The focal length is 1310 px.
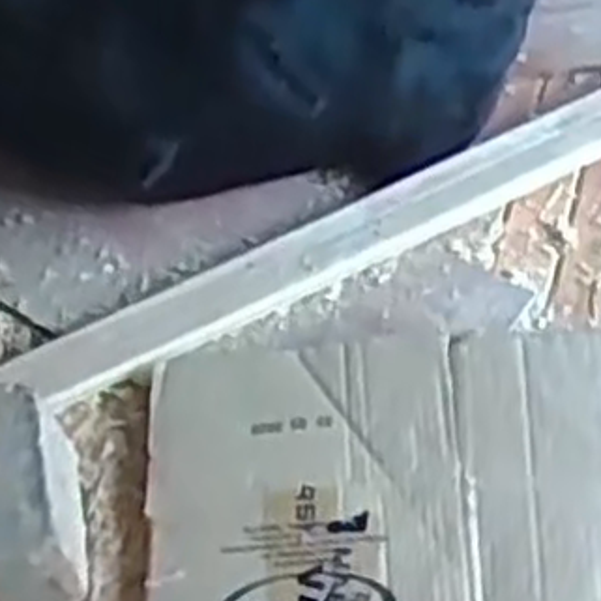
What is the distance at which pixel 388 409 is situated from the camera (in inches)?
33.01

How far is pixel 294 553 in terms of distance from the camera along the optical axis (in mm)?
790

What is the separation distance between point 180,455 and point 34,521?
11.4cm

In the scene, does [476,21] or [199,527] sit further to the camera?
[476,21]

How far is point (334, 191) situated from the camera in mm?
970

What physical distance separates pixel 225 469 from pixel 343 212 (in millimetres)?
203

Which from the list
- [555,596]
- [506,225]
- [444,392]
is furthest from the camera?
[506,225]

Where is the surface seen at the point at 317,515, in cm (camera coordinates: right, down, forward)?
(1.0, 13.3, 80.5)

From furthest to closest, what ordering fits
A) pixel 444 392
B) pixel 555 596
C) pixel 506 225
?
pixel 506 225 → pixel 444 392 → pixel 555 596

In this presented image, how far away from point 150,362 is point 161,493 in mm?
100

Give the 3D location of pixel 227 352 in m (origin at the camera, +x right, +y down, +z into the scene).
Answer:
(-0.049, 0.036, 0.895)

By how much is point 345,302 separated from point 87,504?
21.9 centimetres

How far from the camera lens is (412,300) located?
0.902m

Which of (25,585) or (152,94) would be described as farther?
(152,94)

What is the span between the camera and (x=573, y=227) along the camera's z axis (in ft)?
3.033

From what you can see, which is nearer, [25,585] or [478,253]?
[25,585]

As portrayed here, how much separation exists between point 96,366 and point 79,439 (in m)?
0.051

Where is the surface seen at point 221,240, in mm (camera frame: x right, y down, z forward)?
(-56, -43, 956)

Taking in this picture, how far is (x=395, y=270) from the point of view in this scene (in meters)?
0.921

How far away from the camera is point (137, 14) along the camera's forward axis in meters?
0.895

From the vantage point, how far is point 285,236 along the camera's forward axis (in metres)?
0.923

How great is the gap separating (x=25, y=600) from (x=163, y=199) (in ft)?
1.044

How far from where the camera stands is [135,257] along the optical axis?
3.143ft
